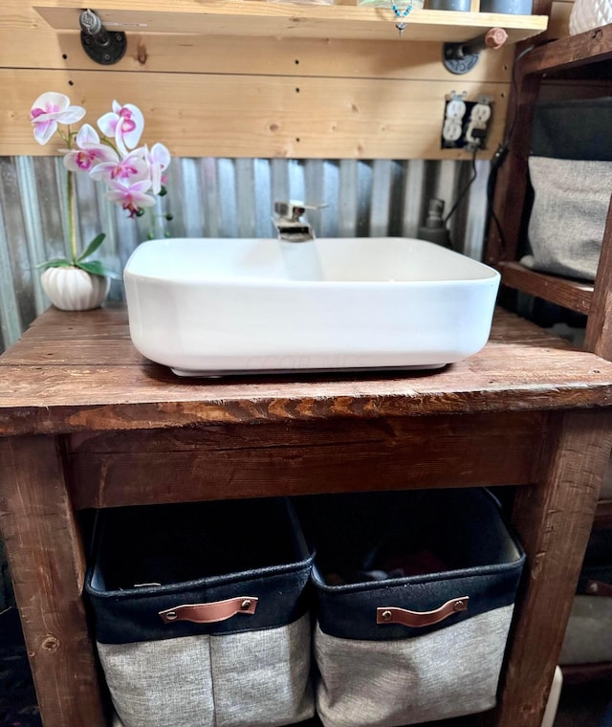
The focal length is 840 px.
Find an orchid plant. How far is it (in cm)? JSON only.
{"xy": [101, 164], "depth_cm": 123.3}
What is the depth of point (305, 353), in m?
1.06
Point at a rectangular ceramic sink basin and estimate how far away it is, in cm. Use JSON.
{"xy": [305, 303], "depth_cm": 103.2}
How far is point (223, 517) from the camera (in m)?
1.39
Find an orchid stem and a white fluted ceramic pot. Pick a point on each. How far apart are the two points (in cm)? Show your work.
Orchid stem: at (71, 204), depth ≈ 132.5 cm
White fluted ceramic pot: at (75, 288), depth ≈ 131.5 cm
Gap across the image ≈ 13.3 cm
Depth gap = 132.5 - 131.5 = 1.0 cm
Straight-line distance = √(gap across the image² + depth gap²) = √(13.3² + 1.0²) = 13.3 cm
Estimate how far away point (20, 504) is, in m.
1.06
